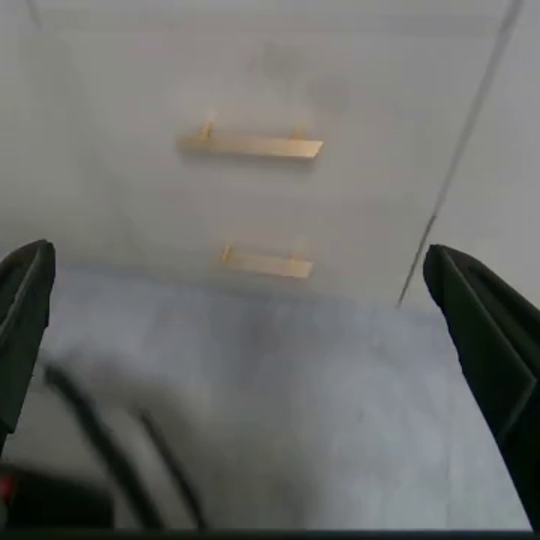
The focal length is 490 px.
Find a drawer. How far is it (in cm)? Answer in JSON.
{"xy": [351, 69], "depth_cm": 43.4}
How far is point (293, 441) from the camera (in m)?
0.748
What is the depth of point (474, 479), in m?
0.685
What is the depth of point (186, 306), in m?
0.878
